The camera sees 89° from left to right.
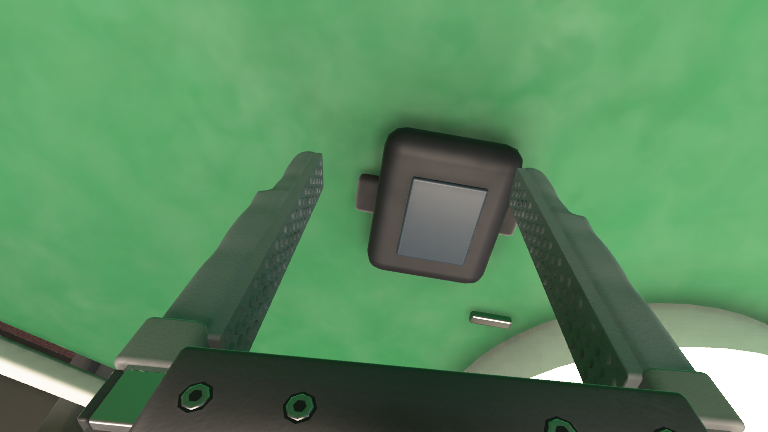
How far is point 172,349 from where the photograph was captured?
2.82 inches

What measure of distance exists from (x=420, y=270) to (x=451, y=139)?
3.01 inches

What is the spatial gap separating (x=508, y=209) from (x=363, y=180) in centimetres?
8.0

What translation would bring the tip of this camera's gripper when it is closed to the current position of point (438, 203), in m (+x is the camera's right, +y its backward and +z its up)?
(0.013, -0.027, -0.010)

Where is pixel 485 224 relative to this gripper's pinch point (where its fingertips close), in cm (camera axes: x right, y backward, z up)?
(3.9, -3.5, -2.1)

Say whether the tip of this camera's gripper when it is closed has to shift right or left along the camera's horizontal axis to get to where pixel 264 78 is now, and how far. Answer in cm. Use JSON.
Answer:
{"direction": "left", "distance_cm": 7.3}

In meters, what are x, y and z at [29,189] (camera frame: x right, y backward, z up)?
(-0.216, -0.237, 0.016)

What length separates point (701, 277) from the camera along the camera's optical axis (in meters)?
0.236

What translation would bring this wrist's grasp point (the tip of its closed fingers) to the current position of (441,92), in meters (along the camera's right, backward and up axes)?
(0.014, -0.023, 0.044)

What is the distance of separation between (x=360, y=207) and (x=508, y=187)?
3.13 inches

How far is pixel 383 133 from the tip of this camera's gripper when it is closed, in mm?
47

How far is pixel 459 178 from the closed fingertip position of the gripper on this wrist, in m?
0.032

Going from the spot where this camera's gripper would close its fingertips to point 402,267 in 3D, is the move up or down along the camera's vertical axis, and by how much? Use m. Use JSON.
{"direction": "down", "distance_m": 0.046}

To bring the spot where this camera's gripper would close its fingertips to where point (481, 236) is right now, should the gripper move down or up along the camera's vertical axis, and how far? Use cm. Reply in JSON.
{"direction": "down", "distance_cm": 2.7}

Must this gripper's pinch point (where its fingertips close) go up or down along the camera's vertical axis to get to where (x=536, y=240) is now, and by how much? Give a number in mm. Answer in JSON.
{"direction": "down", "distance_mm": 25}

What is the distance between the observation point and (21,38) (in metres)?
0.191

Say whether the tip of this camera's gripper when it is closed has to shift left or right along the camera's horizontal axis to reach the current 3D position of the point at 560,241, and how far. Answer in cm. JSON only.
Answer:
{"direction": "right", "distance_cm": 3.8}

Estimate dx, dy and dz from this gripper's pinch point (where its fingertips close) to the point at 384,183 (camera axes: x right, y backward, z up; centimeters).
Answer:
(-1.4, -3.0, 0.0)

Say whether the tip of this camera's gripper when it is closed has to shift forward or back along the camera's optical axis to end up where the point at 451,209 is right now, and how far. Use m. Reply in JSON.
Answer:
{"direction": "forward", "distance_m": 0.028}

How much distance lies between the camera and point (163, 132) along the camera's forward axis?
211mm
